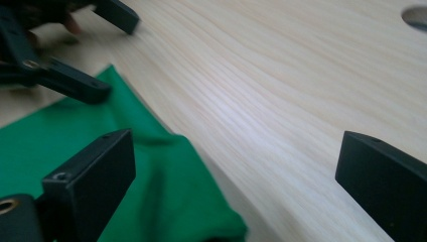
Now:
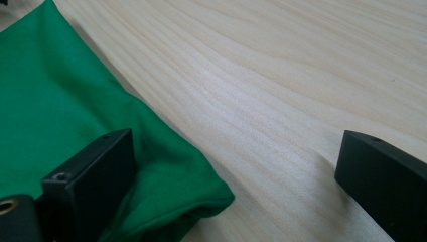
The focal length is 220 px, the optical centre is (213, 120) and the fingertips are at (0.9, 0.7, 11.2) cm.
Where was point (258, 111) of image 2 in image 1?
[305, 140]
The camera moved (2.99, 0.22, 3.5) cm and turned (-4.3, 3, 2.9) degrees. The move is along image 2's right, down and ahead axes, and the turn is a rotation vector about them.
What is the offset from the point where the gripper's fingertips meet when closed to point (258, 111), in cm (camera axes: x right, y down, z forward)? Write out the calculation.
Same point in image 1: (305, 140)
Lens distortion: small
Without the rotation = (305, 140) rotated by (4.3, -3, -2.9) degrees = (292, 119)
Shift in x = 292 - 258 = 34 px
Pixels from centre = 292 - 213 = 79 px
Depth = (focal length * move right - pixels from centre * move ahead) / shift = (220 * 2.99 - 79 * 3.5) / 34 = (657.8 - 276.5) / 34 = 381.3 / 34 = 11.2 cm
Right of the camera = (x - centre x) * depth / focal length = (258 - 213) * 11.2 / 220 = 2.3 cm
Down from the camera = (y - centre y) * depth / focal length = (111 - 120) * 11.2 / 220 = -0.5 cm
From the fingertips = (right, down, depth) - fingertips = (2.3, -0.5, 11.2) - (0.9, 0.7, 11.2) = (1.4, -1.2, 0.0) cm
Between the fingers? maybe
